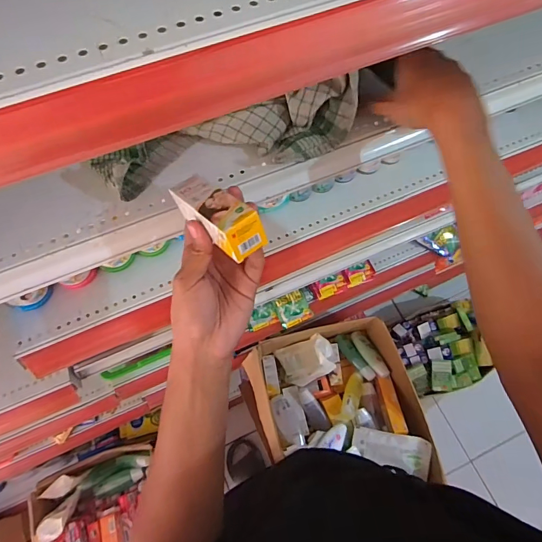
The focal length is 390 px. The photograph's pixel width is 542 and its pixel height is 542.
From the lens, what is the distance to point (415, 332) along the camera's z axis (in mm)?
1320

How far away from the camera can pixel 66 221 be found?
15.61 inches

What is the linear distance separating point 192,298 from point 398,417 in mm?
748

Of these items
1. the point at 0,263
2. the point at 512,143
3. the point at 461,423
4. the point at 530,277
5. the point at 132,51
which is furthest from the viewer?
the point at 461,423

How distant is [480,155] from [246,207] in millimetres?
212

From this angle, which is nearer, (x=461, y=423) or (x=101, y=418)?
(x=101, y=418)

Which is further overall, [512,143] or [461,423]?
[461,423]

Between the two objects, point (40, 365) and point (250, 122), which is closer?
point (250, 122)

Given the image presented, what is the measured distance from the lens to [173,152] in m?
0.428

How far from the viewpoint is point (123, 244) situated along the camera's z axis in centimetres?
40.7

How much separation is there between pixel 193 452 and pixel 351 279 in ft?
2.018

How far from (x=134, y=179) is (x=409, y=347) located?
1.146 metres

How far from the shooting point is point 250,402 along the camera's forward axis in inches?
41.77

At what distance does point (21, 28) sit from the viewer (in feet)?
1.742

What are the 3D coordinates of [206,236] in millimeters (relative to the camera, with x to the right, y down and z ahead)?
(-54, -29, 329)

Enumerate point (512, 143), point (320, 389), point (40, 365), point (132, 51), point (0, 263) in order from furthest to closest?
point (320, 389) > point (512, 143) > point (40, 365) > point (0, 263) > point (132, 51)

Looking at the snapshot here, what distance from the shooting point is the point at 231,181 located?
41.2cm

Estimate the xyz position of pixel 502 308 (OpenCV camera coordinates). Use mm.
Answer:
(207, 34, 351)

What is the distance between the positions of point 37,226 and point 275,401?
730 mm

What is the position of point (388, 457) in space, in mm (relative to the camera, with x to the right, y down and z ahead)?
(256, 408, 860)

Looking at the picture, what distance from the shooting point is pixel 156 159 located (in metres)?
0.424

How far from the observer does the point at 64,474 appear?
3.459 ft

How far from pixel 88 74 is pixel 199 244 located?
143mm
